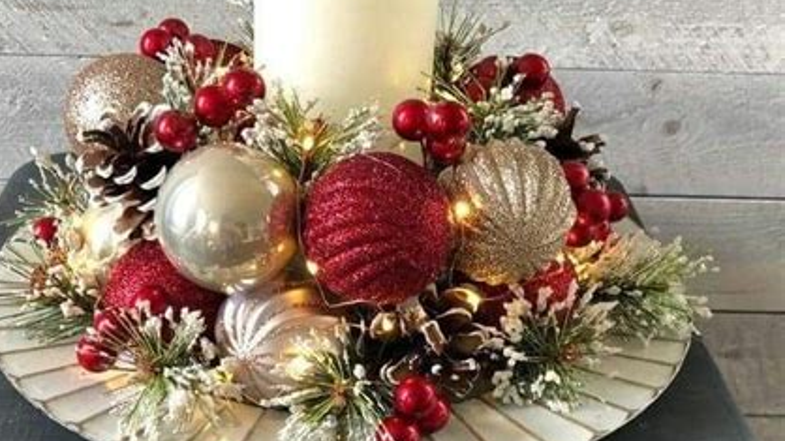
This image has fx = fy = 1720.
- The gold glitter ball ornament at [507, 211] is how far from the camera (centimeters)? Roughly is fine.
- Roughly 70 centimeters
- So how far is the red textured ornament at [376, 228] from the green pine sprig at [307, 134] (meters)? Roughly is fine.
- Roughly 0.07 meters
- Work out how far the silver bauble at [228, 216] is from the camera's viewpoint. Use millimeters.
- Roughly 679 millimeters
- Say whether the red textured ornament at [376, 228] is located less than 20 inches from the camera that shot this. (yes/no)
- No
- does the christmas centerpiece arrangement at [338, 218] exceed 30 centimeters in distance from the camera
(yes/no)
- Yes
